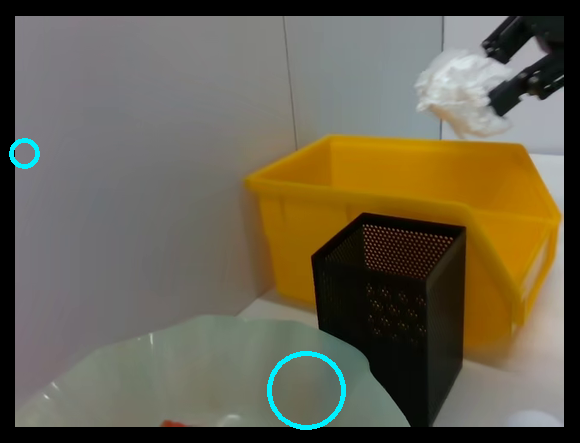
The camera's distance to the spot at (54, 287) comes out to 313 mm.
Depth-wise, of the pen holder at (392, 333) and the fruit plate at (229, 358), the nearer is the pen holder.
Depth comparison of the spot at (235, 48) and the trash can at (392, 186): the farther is the trash can at (392, 186).
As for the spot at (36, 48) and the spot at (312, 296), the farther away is the spot at (312, 296).
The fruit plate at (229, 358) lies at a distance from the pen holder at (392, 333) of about 111 mm.
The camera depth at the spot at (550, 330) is 395 mm.
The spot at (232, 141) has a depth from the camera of 424 mm.
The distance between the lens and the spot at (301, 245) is 430 mm.
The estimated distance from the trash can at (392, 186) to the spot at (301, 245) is 123 mm.
